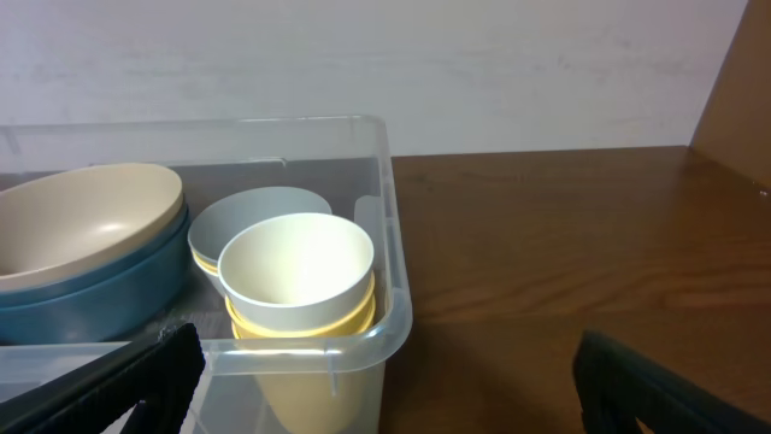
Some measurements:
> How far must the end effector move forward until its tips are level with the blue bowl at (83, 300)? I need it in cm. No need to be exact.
approx. 14 cm
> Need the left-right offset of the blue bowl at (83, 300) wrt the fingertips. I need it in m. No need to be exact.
0.20 m to the left
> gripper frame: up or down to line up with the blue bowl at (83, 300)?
down
